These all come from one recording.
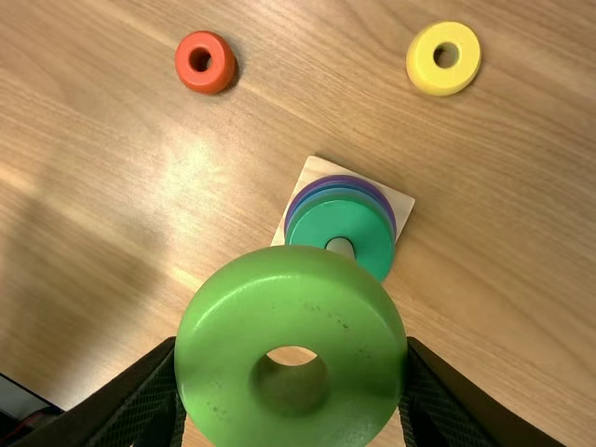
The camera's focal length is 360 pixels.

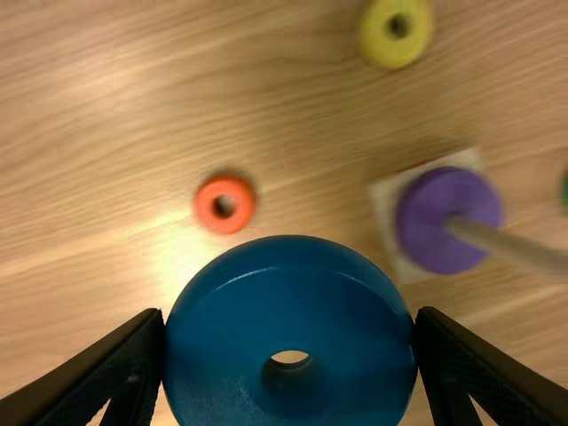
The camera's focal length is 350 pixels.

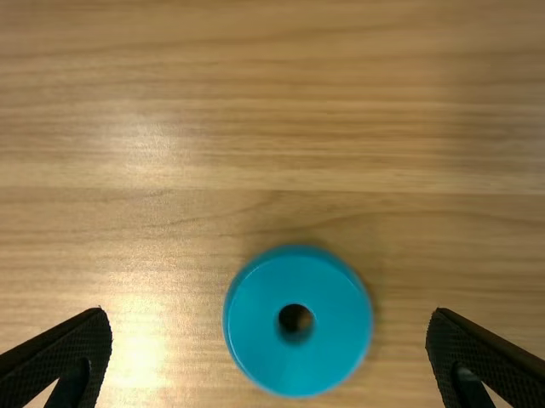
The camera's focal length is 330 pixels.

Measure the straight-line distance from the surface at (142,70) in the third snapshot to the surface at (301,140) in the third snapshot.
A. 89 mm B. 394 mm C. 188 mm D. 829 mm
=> A. 89 mm
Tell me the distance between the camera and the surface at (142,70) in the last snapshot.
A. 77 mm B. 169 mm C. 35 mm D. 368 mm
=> B. 169 mm
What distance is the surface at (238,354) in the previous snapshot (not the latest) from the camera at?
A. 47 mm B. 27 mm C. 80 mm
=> C. 80 mm
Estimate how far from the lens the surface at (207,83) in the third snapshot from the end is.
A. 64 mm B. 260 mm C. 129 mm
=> B. 260 mm
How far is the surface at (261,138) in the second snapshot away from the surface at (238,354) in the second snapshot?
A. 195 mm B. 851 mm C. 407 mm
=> A. 195 mm
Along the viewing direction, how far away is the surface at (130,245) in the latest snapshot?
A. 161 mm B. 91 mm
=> A. 161 mm
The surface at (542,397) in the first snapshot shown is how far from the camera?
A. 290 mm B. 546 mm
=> A. 290 mm
